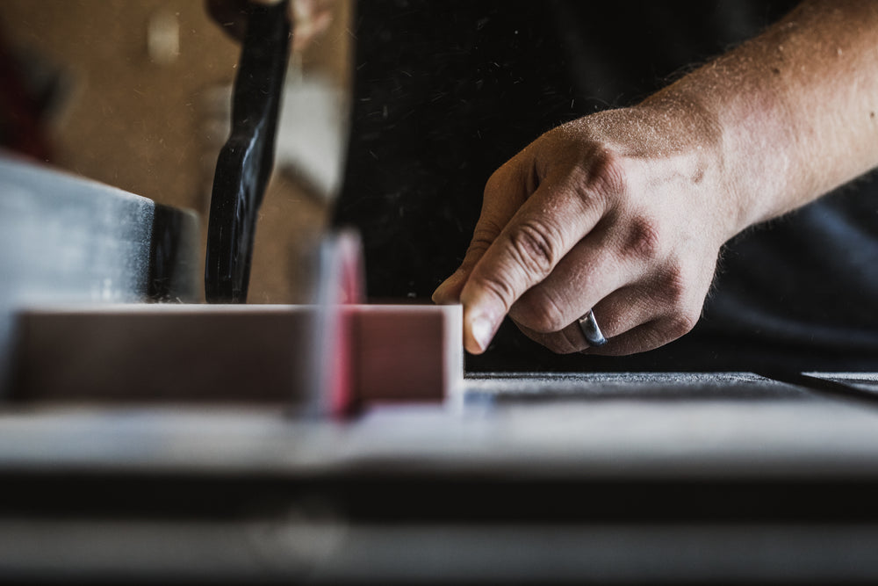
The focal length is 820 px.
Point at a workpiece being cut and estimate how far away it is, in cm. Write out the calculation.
Position in the image: (236, 353)
Opposite edges: (18, 353), (461, 353)
Apparent size = 461 - 18 = 443 px
True size ≈ 16.5 cm
Depth = focal length × true size / apparent size = 820 × 16.5 / 443 = 30.5 cm
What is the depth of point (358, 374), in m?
0.309
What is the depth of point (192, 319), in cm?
30.3
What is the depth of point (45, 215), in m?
0.325
